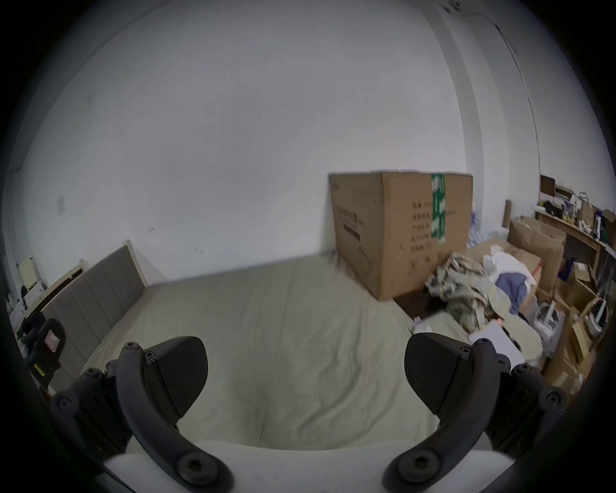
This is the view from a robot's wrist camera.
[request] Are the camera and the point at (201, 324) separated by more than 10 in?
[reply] Yep
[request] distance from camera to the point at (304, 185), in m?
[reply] Looks like 1.07 m.
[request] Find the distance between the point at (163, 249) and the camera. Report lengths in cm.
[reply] The point at (163, 249) sits about 103 cm away.
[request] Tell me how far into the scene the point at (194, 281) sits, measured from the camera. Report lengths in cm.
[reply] Its depth is about 105 cm.
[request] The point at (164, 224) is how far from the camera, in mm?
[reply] 979 mm.
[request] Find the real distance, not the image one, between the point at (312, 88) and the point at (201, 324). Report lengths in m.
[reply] I'd say 1.42 m.
